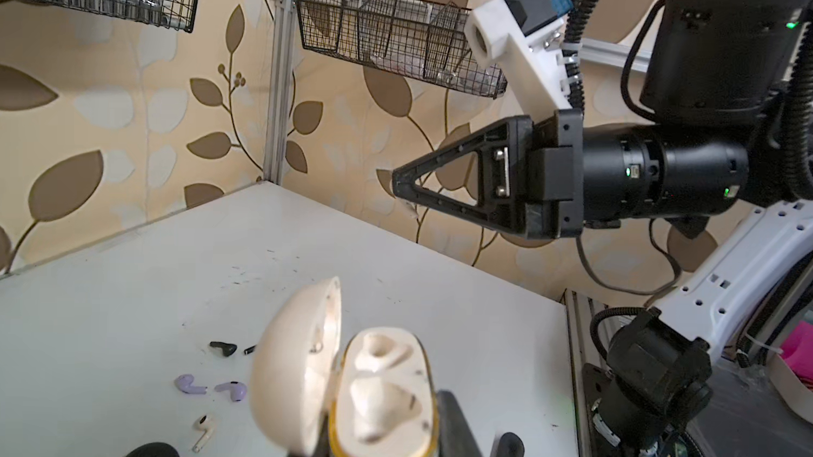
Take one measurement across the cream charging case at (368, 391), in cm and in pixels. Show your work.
True span ~ 3.4 cm
Endpoints: (288, 452), (423, 350)
Span in the image = sqrt((423 - 288)**2 + (452 - 350)**2) = 169 px
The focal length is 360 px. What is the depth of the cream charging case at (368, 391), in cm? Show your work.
Distance = focal length * true span / span in the image = 360 * 3.4 / 169 = 7.2 cm
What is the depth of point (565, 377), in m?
0.509
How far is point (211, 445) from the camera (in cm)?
33.5
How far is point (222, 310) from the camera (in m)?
0.483
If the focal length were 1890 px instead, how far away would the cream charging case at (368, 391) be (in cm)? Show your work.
Distance = focal length * true span / span in the image = 1890 * 3.4 / 169 = 38.0 cm
